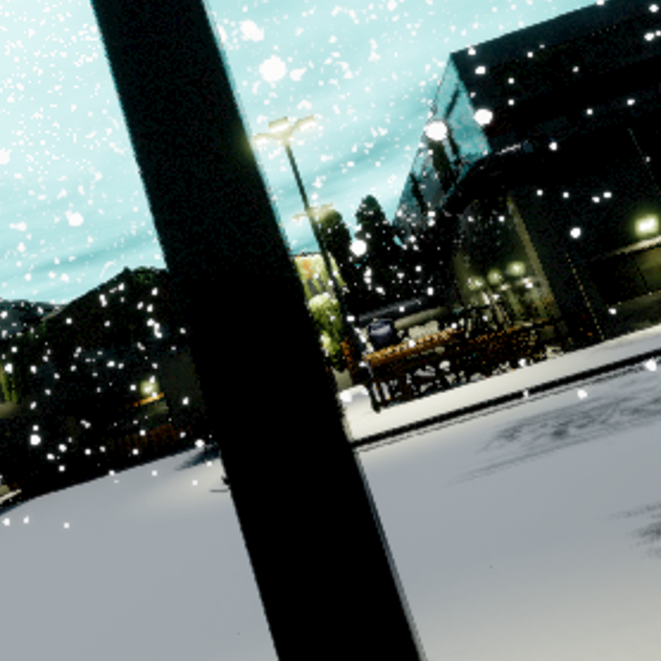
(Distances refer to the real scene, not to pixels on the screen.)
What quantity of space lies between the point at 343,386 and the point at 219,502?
25.7 m

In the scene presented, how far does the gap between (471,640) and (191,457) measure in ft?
86.6

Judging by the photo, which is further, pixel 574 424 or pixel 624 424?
pixel 574 424

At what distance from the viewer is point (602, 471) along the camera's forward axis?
12.2 meters

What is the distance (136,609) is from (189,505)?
27.9 feet

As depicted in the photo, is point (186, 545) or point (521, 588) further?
point (186, 545)

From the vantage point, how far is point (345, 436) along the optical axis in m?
1.13

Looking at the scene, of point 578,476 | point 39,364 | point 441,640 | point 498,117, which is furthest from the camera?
point 39,364

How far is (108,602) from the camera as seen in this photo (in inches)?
517

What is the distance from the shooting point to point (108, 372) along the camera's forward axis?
4509cm

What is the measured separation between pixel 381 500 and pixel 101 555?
679 centimetres

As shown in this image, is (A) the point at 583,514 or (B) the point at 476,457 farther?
(B) the point at 476,457

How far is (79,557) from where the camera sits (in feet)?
58.8

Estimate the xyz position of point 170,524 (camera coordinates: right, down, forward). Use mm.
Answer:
(-3883, 4305, 18702)

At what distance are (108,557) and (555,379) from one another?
1165 centimetres

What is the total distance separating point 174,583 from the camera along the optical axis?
13.1m

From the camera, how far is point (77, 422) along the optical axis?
45104 millimetres

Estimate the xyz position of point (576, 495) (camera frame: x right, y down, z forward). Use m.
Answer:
(3.12, 2.01, 11.46)

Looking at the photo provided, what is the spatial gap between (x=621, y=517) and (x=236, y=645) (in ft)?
15.2

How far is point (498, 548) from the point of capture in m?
10.2

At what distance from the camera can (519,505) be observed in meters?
11.8

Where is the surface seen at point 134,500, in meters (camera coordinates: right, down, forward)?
(-6.34, 5.11, 24.94)

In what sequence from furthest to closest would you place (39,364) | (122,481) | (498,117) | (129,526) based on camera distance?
(39,364), (122,481), (498,117), (129,526)
